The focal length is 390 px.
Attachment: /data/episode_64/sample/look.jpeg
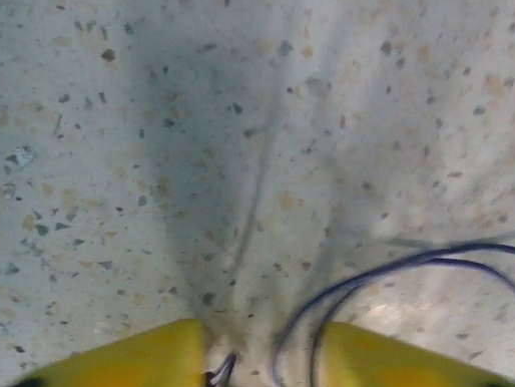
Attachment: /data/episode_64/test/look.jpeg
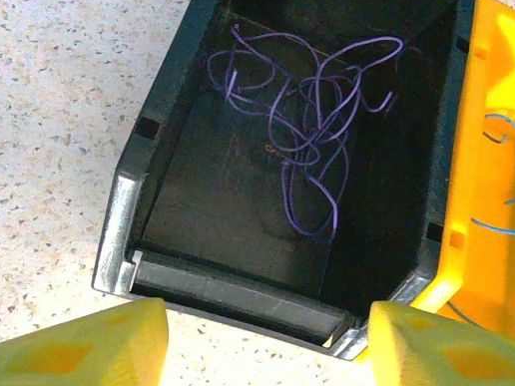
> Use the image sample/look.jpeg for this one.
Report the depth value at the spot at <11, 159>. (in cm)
8.0 cm.
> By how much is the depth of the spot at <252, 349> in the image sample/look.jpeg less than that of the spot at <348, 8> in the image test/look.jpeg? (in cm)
10.4 cm.
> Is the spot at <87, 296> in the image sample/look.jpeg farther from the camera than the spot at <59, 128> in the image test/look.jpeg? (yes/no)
No.
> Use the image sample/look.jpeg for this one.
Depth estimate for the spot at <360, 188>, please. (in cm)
9.0 cm.
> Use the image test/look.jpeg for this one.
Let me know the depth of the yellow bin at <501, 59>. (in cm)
20.3 cm.
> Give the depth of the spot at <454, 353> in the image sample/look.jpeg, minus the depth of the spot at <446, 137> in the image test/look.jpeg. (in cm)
-5.6 cm.
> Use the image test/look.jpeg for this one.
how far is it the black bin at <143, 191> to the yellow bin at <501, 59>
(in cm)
19.7 cm.
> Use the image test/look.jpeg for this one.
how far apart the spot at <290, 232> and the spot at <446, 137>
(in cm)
9.3 cm.
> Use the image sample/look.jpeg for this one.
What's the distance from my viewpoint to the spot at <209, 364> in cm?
9.7 cm.
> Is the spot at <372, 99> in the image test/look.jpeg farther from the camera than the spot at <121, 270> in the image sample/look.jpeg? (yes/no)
Yes.
